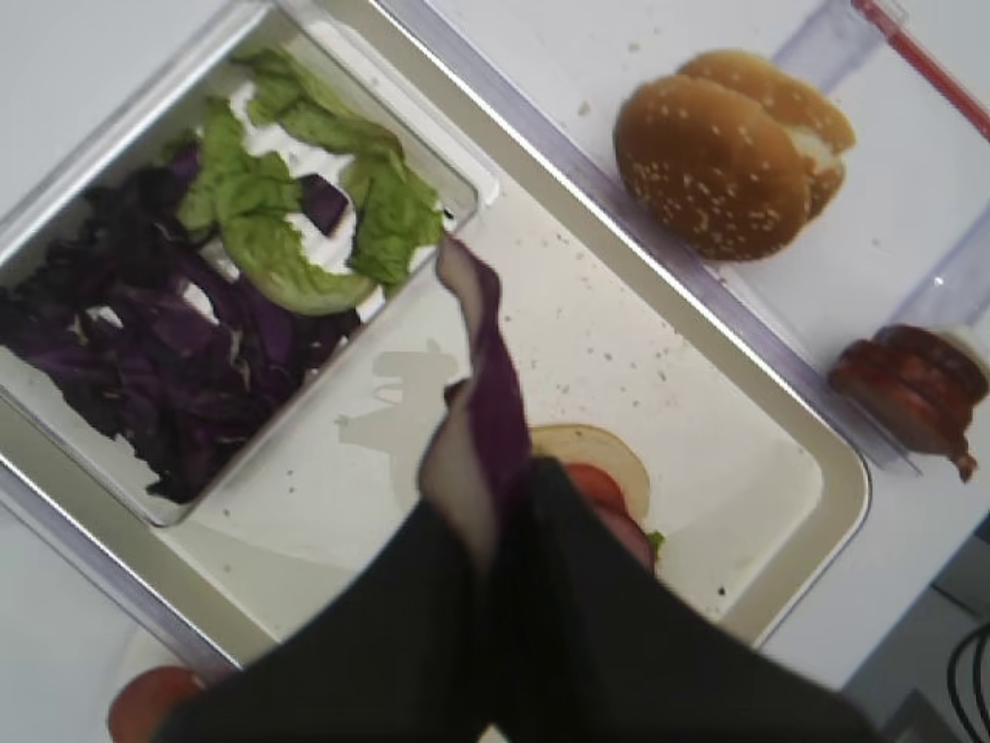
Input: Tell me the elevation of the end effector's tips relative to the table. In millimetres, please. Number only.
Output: 240
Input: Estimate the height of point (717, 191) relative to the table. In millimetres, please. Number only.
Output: 78
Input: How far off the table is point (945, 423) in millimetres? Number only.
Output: 58
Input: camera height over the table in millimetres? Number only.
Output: 362
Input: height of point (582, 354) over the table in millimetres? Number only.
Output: 0
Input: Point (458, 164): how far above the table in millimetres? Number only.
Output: 34
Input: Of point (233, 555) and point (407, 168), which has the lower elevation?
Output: point (233, 555)
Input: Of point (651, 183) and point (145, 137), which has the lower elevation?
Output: point (145, 137)
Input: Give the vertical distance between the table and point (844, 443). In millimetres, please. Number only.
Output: 22
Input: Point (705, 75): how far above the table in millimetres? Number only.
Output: 71
